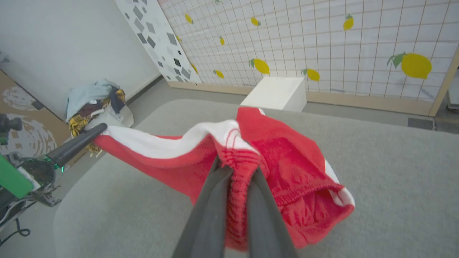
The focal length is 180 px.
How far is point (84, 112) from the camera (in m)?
1.21
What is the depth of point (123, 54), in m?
1.67
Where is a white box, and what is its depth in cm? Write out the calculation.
Pixel: (276, 93)
Edges: (252, 89), (306, 94)
Apparent size = √((306 − 252)² + (94 − 89)²) = 54 px
Actual size ≈ 25.1 cm
Distance from the camera = focal length × actual size ÷ apparent size = 180 × 25.1 ÷ 54 = 83.7 cm
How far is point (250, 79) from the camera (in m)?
1.02
